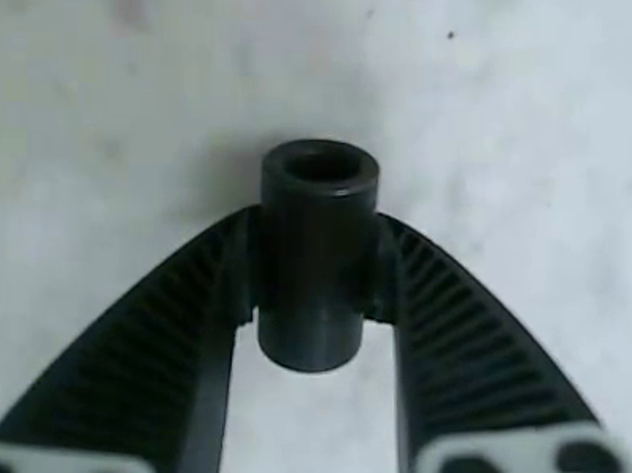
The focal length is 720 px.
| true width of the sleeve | 0.020 m |
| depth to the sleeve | 0.114 m |
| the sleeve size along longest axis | 0.039 m |
